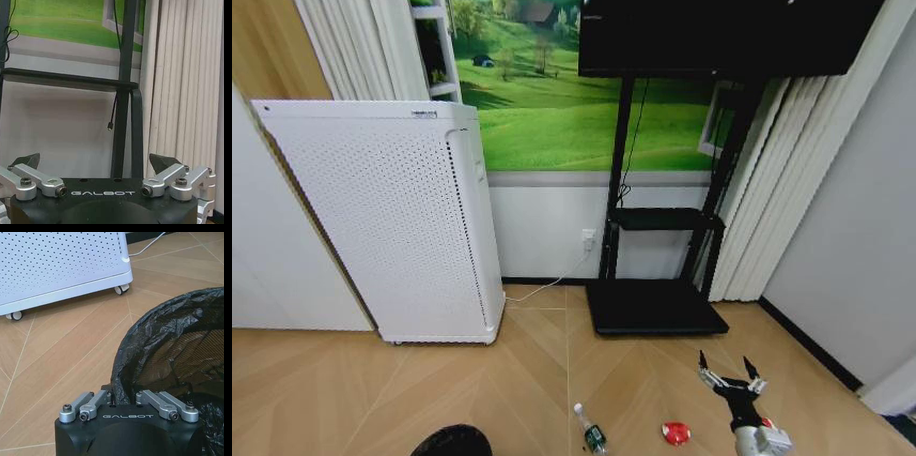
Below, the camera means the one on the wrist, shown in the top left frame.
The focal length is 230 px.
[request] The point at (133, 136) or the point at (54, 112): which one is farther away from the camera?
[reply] point at (54, 112)
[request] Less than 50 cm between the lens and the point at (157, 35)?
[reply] no
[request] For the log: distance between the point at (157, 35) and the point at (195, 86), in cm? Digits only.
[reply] 28.5
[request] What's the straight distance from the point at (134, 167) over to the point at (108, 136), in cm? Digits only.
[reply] 29.8
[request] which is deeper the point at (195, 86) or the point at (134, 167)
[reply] point at (195, 86)
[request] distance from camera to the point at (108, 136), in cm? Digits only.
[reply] 112.5
